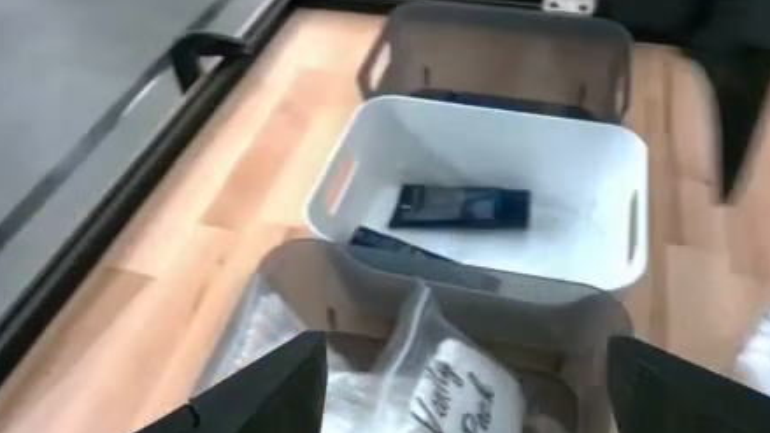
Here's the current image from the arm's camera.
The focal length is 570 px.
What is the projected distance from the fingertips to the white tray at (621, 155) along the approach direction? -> 11.1 inches
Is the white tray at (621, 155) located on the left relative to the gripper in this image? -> no
